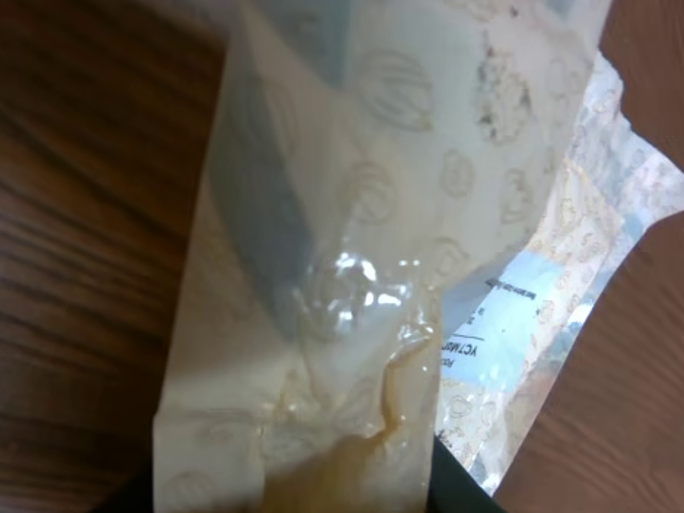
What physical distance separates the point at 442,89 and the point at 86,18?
0.087 metres

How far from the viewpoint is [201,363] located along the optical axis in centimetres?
7.1

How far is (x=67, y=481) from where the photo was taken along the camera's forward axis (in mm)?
137

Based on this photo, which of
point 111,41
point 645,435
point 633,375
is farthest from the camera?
point 645,435

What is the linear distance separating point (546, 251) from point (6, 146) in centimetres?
20.1

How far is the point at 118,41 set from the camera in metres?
0.113

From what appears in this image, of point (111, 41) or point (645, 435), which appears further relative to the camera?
point (645, 435)

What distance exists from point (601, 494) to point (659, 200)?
0.859 feet

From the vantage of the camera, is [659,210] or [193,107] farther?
[659,210]

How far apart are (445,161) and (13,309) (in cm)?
11.2

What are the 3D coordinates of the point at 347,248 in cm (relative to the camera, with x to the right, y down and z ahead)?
(0.1, -0.1, 7.2)

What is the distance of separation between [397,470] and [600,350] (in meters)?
0.304

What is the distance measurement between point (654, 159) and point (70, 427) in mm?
317

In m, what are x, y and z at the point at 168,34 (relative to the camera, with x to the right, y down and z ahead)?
(-0.045, -0.057, 0.119)

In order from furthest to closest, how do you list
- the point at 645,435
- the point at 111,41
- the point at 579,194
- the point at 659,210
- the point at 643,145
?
the point at 645,435
the point at 659,210
the point at 643,145
the point at 579,194
the point at 111,41

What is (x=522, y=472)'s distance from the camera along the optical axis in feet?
1.033

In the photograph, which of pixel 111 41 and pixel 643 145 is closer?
pixel 111 41

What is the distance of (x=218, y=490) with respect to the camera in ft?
0.222

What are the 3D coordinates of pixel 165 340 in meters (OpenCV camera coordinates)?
(-0.055, 0.026, 0.143)

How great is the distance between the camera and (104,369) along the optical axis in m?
0.134

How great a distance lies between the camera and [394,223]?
0.249 feet

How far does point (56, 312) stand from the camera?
4.79 inches

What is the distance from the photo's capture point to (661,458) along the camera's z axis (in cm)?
48.0
